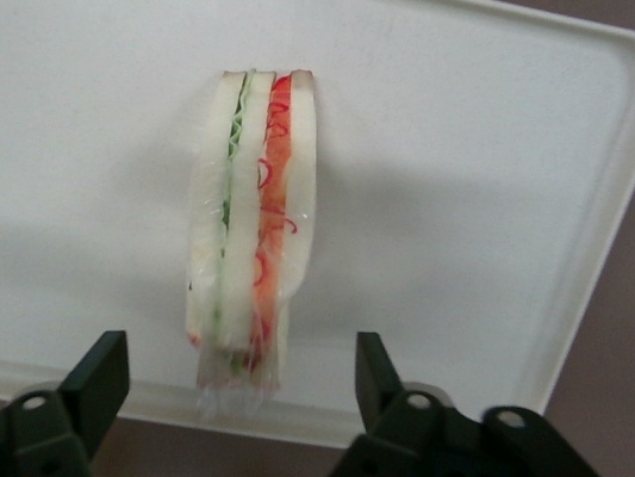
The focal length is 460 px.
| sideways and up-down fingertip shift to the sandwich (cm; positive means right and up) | [+0.2, +3.7] |
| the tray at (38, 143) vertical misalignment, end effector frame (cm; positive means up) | +6.6 |
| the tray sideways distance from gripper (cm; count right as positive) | -11.5 |
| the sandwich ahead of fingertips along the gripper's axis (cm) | 2.3 |
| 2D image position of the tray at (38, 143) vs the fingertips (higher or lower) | higher |
